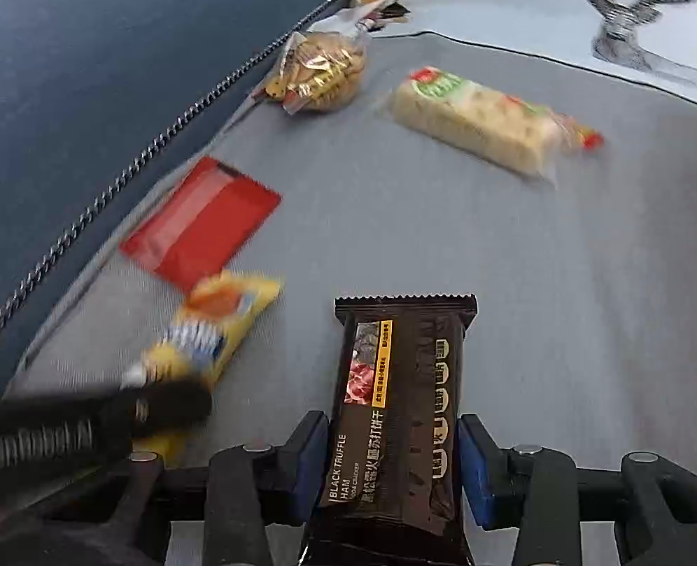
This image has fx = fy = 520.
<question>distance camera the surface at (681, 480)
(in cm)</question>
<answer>7.1 centimeters</answer>
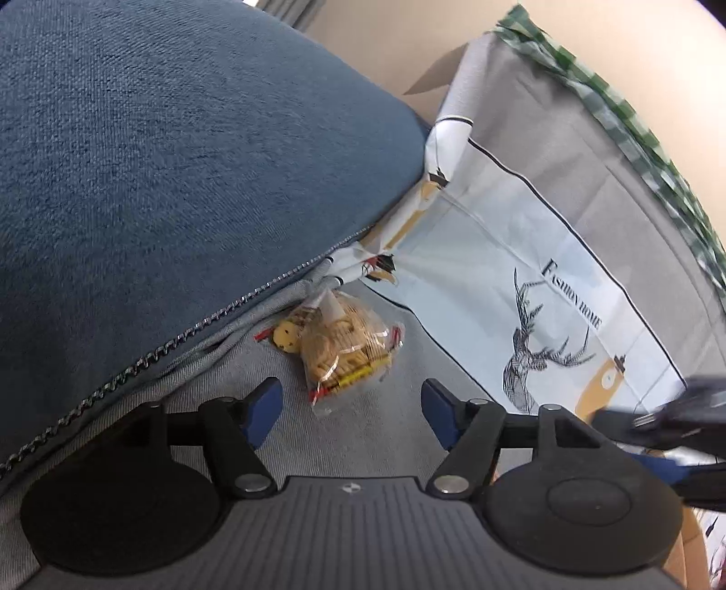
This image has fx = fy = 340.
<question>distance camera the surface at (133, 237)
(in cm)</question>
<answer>7.0 centimeters</answer>
